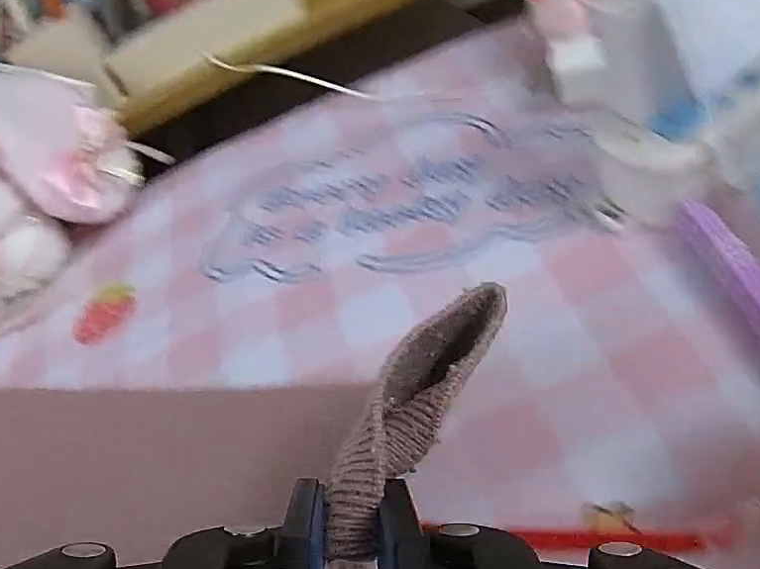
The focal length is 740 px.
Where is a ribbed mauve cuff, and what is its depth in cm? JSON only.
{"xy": [417, 395], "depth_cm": 15.9}
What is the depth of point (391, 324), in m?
0.278
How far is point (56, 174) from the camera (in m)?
0.382
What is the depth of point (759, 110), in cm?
22.4
